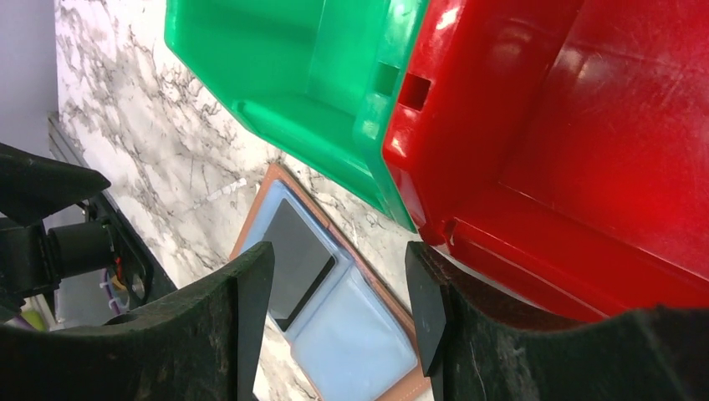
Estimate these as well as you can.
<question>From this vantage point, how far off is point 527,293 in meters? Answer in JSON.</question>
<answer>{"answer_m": 0.109}</answer>
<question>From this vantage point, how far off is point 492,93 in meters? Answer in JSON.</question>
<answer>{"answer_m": 0.101}</answer>
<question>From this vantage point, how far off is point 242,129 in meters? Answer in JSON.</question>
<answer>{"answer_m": 0.259}</answer>
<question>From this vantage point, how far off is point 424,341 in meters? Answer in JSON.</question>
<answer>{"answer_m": 0.120}</answer>
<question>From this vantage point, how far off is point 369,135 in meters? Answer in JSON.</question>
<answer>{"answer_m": 0.093}</answer>
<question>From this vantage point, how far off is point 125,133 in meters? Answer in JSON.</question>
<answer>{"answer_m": 0.400}</answer>
